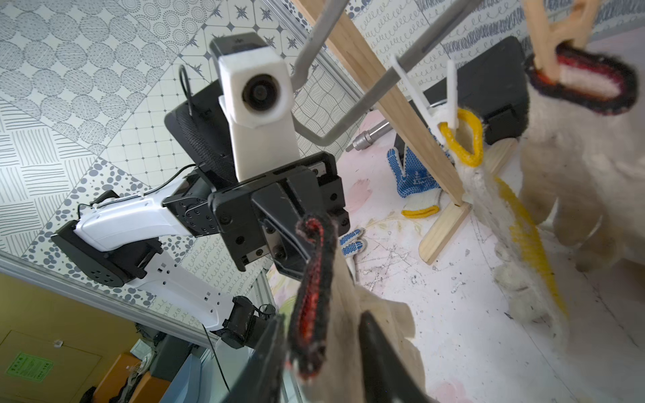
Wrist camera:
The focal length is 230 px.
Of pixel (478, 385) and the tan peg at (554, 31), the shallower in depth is the tan peg at (554, 31).
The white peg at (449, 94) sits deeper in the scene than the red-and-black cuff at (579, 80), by 0.050 m.
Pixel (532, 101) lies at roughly 0.151 m from the camera.
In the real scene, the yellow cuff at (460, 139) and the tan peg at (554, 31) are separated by 0.069 m, point to point.
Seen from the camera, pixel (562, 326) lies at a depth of 0.206 m.
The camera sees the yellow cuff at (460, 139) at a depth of 0.172 m.
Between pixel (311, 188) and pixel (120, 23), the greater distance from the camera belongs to pixel (120, 23).
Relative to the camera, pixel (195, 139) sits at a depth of 0.207 m.
